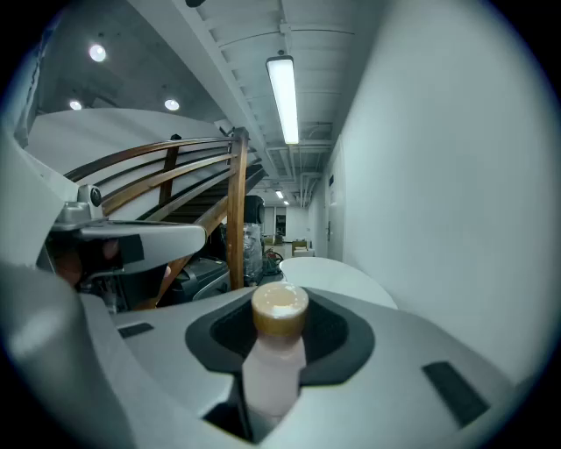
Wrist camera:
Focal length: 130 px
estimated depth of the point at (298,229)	494cm
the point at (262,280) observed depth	214cm
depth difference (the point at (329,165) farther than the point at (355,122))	111cm
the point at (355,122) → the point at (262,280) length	240cm
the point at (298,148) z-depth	188cm
